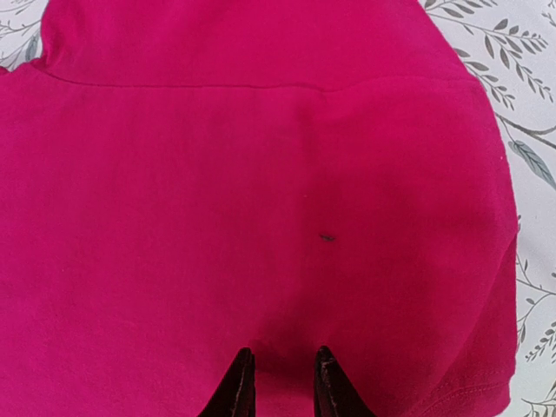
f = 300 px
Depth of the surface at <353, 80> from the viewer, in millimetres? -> 97 millimetres
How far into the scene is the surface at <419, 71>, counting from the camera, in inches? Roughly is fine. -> 4 inches
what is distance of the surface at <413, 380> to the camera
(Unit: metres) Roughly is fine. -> 0.09 metres
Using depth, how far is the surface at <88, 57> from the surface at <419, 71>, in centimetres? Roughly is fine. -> 14 centimetres
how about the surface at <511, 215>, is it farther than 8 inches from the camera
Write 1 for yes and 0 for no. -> 0
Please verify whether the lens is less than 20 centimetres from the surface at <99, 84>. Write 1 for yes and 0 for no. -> 1
